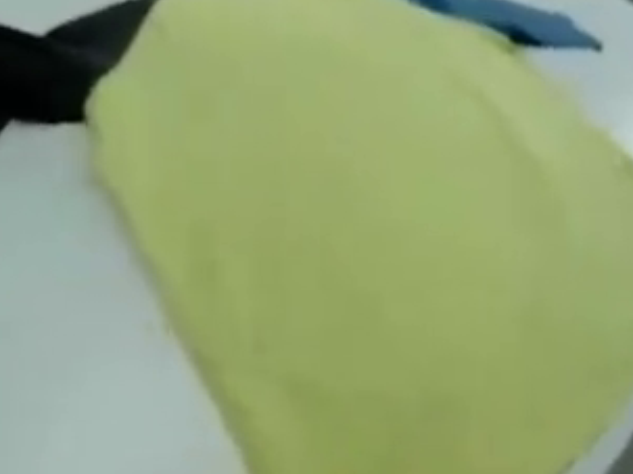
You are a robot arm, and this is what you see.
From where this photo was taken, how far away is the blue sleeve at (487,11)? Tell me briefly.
Around 43.7 centimeters.

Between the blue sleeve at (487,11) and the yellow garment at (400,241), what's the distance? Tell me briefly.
Around 39.6 centimeters, point to point.

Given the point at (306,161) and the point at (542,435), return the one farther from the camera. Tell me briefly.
The point at (306,161) is the more distant one.

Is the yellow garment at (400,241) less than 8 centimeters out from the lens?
no

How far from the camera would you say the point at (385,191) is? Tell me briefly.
The point at (385,191) sits about 20.9 centimeters away.

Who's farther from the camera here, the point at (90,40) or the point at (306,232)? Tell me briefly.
That's the point at (90,40).

